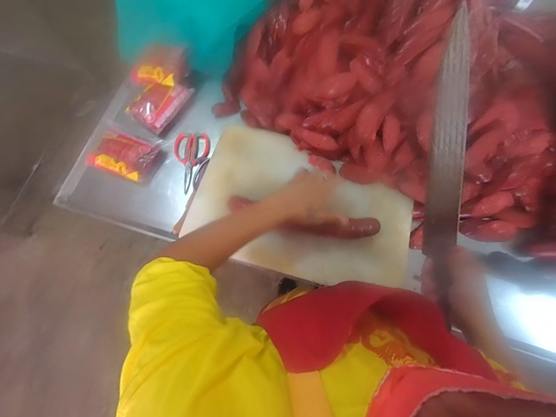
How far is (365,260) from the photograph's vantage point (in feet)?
1.566

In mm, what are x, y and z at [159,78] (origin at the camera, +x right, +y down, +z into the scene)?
(-278, -305, 570)

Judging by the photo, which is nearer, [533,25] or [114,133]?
[114,133]

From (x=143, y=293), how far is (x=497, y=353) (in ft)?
1.424

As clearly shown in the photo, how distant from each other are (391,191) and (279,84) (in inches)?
13.06

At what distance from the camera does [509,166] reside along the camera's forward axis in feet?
1.636

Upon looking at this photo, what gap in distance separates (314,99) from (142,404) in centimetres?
50.9

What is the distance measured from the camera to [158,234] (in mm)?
513

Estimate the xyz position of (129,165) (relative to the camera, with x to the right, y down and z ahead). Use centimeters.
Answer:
(-32.1, -9.3, 52.7)

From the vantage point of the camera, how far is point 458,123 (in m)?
0.264

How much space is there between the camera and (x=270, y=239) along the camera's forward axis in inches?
18.67

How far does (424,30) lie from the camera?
0.421 meters

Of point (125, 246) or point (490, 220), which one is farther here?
point (125, 246)

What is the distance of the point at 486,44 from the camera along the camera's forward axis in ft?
1.402

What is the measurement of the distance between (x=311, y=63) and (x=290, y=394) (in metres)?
0.524

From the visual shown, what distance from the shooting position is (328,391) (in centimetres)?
17.6

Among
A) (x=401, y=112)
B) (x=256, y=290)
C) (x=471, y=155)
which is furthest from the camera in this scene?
(x=256, y=290)

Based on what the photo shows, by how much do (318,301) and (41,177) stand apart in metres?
1.805

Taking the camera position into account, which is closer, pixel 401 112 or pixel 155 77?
pixel 401 112

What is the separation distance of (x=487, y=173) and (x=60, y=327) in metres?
1.908

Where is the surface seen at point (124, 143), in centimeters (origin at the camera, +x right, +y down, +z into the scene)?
(-33.6, -14.1, 53.4)

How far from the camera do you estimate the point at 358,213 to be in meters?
0.490

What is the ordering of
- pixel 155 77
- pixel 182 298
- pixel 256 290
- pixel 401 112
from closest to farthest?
1. pixel 182 298
2. pixel 401 112
3. pixel 155 77
4. pixel 256 290
